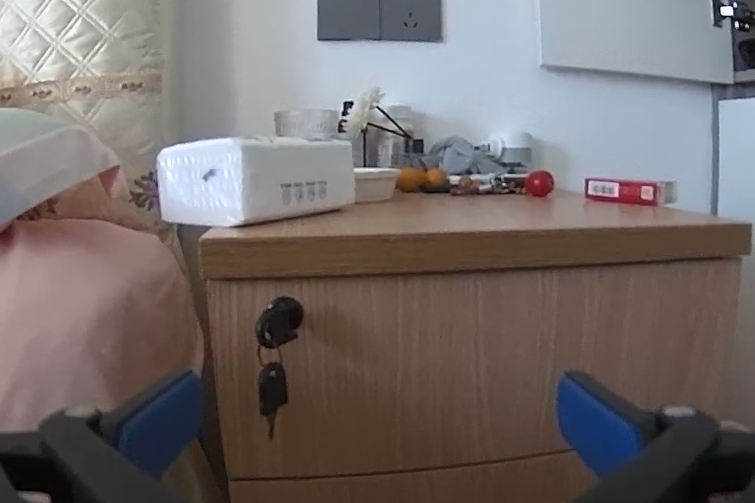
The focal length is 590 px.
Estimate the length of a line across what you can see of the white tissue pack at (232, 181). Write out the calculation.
Real span ≈ 15.7 cm
Edges: (158, 188), (353, 170)
Span in pixels = √((353 − 158)² + (188 − 170)²) = 196 px
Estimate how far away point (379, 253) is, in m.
0.35
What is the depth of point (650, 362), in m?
0.40
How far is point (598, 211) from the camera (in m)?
0.46
